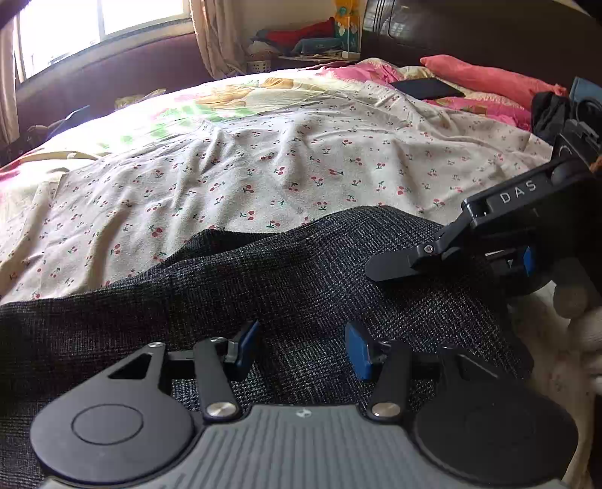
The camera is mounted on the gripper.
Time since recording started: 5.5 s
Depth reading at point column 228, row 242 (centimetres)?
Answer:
20.3 cm
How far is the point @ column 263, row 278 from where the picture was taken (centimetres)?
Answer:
17.3 cm
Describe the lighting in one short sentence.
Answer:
Daylight comes in through a window at the upper left, which looks very bright.
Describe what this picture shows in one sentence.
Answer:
Black gripper jaws are next to a dark woven garment or cloth on a bed covered with a floral sheet, with another gripper holding the fabric on the right.
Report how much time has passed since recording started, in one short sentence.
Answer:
5.5 seconds have passed since recording started.
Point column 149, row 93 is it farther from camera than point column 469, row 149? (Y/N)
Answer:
Y
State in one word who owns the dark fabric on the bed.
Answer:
Unknown
